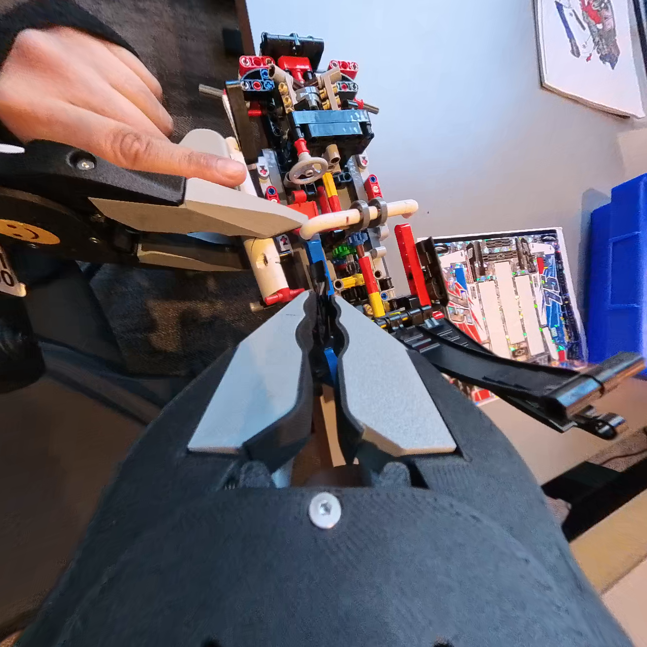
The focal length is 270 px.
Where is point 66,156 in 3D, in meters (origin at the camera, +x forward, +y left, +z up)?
(0.108, 0.102, 0.066)

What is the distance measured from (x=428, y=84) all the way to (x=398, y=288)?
8.05 inches

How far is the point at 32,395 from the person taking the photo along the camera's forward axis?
0.229 metres

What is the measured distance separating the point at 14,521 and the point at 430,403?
1.081 feet

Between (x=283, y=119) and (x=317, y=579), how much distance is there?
227 mm

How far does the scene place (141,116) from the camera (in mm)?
141

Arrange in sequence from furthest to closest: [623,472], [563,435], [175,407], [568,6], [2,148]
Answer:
[568,6] → [623,472] → [563,435] → [2,148] → [175,407]

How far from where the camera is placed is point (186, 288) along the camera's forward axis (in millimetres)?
797

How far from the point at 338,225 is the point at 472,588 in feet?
0.473

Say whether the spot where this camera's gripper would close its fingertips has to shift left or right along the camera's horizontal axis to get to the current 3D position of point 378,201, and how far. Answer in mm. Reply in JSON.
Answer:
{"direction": "right", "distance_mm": 31}

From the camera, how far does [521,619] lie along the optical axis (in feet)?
0.126

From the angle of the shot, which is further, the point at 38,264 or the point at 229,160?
the point at 38,264

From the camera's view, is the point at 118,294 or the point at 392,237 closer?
the point at 392,237

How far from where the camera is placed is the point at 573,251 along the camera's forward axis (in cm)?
31.6

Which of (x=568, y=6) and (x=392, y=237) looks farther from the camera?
(x=568, y=6)

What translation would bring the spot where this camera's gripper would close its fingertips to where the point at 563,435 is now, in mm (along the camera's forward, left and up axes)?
(136, -256, -133)

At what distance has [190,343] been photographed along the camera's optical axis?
2.591ft

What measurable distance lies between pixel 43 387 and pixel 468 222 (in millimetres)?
414

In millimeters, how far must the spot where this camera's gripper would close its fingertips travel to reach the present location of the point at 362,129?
114

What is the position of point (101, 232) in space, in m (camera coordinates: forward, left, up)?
(0.147, 0.120, 0.049)

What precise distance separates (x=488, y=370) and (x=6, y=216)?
226mm

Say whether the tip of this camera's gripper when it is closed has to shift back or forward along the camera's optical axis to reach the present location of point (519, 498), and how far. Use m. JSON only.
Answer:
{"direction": "back", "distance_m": 0.097}

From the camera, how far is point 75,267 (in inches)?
14.70

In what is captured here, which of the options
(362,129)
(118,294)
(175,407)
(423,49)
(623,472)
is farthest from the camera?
(118,294)

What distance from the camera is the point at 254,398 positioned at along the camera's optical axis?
7.7 cm

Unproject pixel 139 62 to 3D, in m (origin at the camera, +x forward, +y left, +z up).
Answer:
(0.154, 0.104, 0.147)

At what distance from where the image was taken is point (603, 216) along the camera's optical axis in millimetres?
315
